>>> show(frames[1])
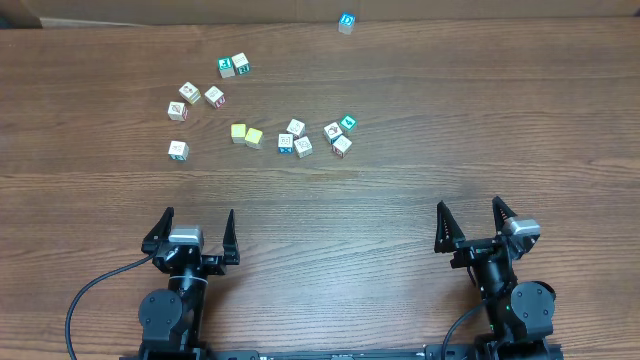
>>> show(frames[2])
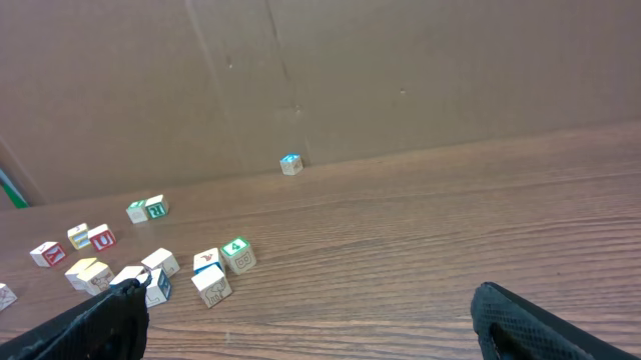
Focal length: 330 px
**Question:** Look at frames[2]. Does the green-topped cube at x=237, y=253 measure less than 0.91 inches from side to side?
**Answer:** No.

